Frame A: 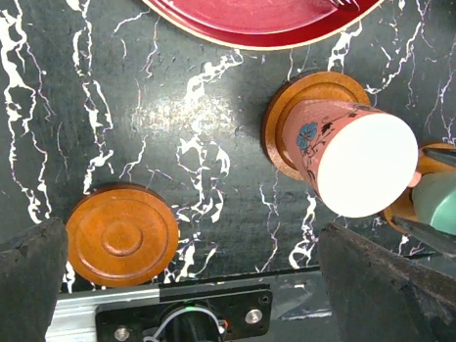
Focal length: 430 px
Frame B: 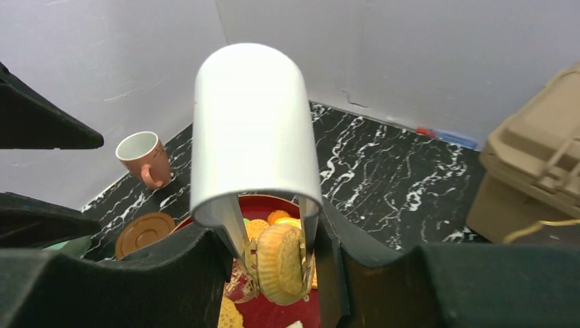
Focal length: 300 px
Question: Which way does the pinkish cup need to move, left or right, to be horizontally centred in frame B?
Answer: right

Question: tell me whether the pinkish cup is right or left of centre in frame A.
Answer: right

